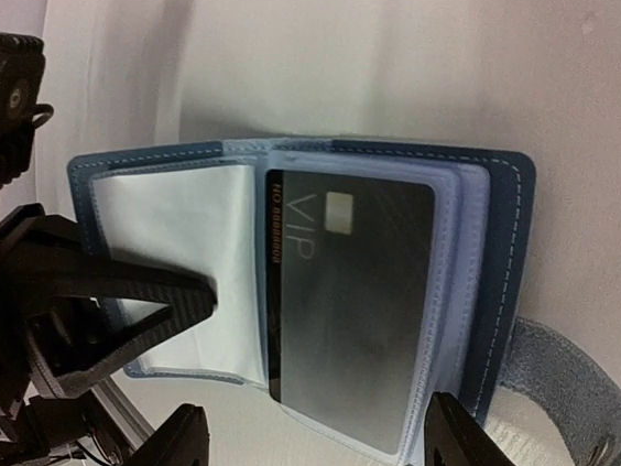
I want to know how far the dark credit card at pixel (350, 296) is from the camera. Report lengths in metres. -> 0.101 metres
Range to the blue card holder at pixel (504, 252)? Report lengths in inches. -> 3.1 inches
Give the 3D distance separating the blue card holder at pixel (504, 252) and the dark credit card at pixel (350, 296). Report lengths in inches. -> 1.7 inches
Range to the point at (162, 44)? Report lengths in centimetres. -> 16.4 centimetres
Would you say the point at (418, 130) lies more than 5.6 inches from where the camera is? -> no
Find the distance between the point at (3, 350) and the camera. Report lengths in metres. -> 0.098 metres
